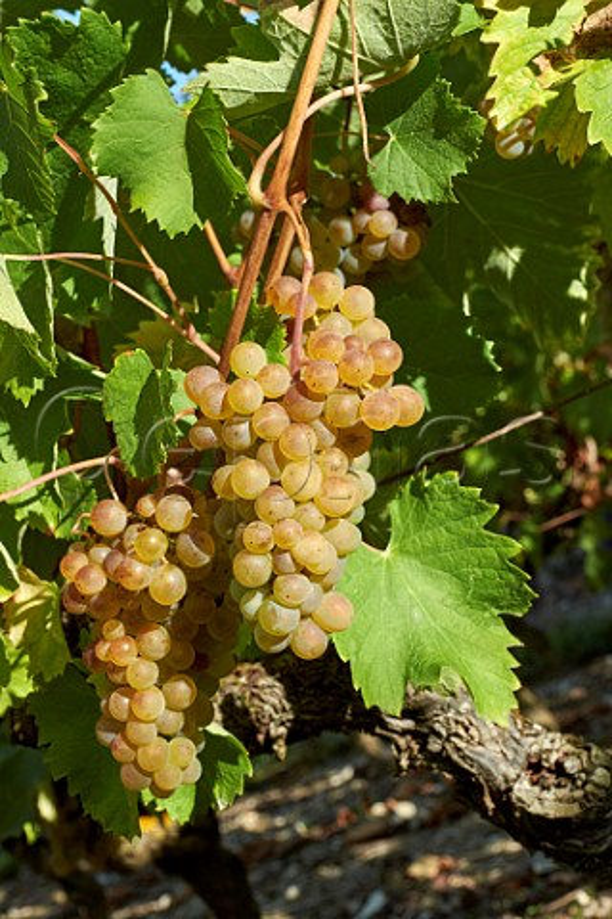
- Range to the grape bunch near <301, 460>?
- ~31.8 inches
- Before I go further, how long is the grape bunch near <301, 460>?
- ~6.5 inches
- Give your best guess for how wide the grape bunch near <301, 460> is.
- ~3.2 inches
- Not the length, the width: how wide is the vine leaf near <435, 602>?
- ~3.5 inches
